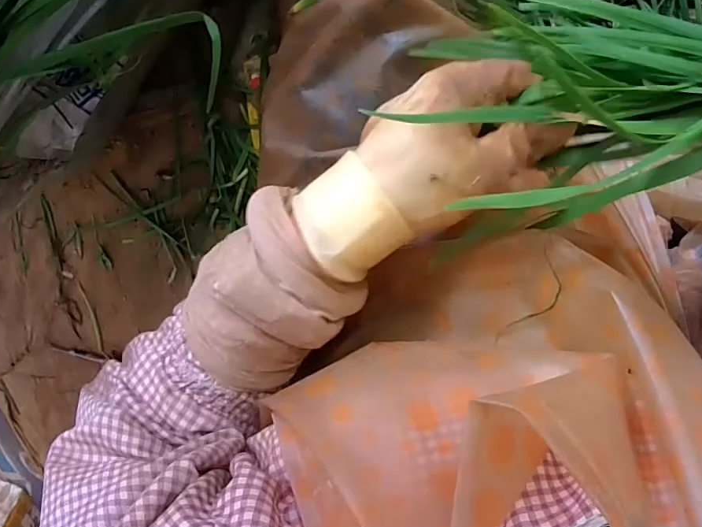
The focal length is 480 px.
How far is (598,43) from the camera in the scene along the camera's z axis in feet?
0.58

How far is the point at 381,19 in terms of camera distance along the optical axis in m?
0.30

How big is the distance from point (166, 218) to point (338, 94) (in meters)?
0.41

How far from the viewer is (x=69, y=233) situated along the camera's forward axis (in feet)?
2.16

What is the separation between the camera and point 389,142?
0.20 m

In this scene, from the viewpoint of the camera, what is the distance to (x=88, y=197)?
0.64 metres

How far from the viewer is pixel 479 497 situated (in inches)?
5.40

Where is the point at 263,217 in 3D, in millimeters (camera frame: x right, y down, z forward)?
(-41, -21, 222)

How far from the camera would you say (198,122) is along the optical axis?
573 mm

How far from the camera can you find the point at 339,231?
0.20 metres

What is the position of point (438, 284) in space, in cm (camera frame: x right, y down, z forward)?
(4.6, 1.1, 25.2)

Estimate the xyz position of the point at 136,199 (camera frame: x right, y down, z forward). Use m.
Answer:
(-0.304, -0.084, 0.624)

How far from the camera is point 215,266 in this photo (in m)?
0.22
